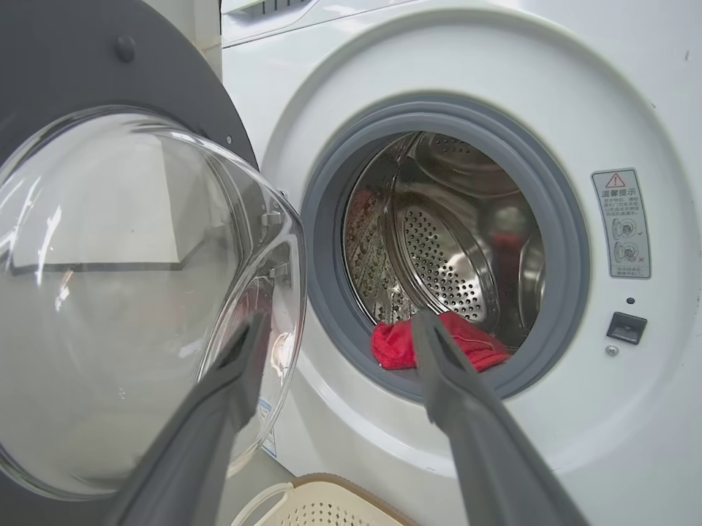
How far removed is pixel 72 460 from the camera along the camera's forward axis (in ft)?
0.636

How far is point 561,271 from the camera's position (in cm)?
30.0

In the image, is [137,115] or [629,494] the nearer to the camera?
[137,115]

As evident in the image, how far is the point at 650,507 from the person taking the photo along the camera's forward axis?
285 millimetres

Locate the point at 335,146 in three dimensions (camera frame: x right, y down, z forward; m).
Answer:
(-0.018, -0.133, 0.408)

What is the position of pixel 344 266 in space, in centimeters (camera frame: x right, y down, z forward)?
(-1.1, 0.6, 54.4)

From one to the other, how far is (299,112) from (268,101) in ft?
0.145

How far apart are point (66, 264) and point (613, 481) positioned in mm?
428

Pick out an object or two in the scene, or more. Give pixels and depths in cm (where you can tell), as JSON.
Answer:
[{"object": "perforated steel drum", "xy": [448, 249], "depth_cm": 73.4}, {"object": "grey rubber ring", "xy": [550, 218]}]

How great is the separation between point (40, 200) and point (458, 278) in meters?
0.683

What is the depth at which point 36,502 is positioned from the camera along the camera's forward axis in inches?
7.10

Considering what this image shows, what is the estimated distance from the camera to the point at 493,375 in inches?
14.31

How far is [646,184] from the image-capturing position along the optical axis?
0.834 feet

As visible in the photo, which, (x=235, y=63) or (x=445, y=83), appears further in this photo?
(x=235, y=63)

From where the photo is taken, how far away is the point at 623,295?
0.924ft

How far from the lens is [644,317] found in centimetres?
27.6

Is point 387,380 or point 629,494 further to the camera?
point 387,380

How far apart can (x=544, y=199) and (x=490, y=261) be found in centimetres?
41.9
